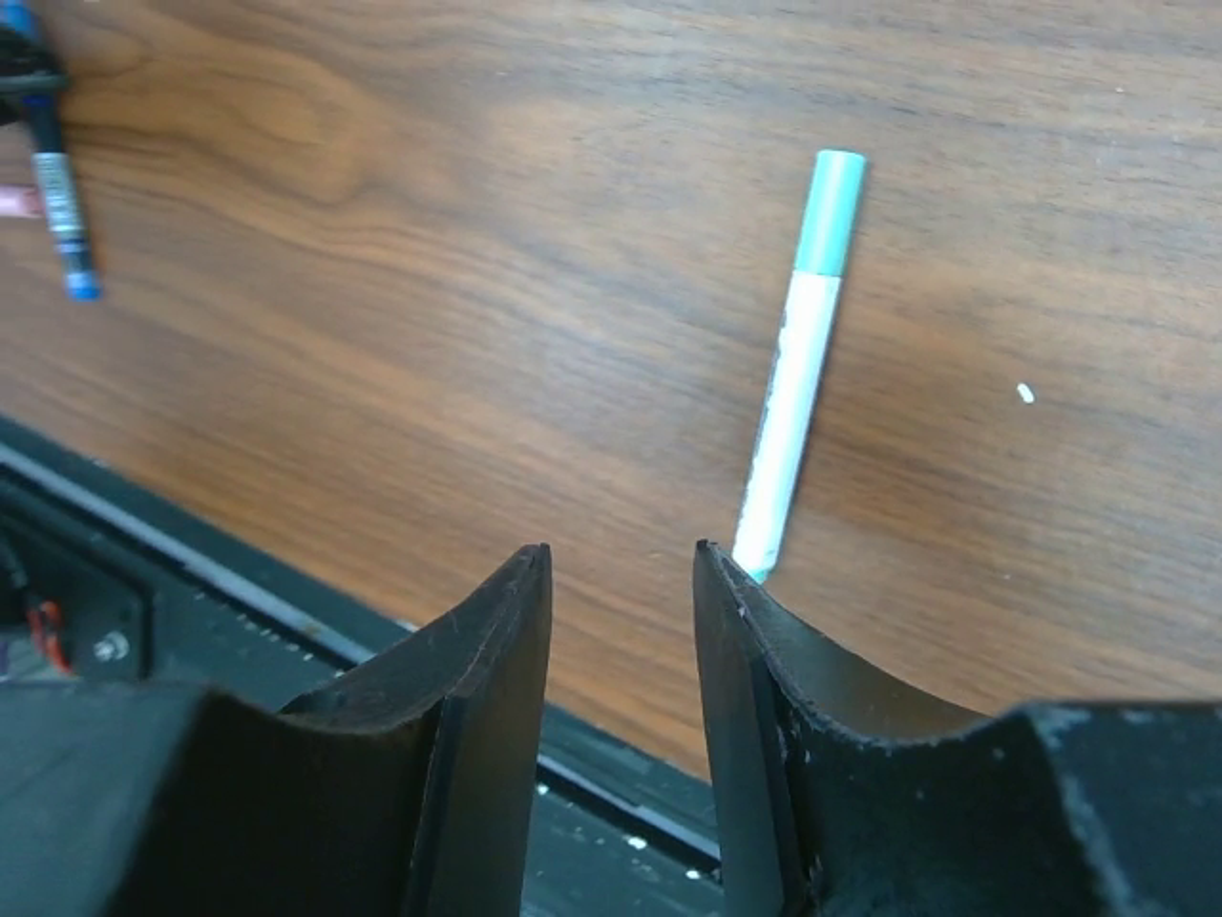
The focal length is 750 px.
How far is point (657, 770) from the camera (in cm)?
27.0
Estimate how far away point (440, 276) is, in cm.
25.1
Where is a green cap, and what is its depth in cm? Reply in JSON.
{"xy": [829, 207], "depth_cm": 19.1}
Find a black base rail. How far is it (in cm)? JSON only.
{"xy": [230, 574], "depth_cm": 33.8}
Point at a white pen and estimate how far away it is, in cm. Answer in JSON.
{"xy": [787, 421], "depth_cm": 21.0}
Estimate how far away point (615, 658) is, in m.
0.26
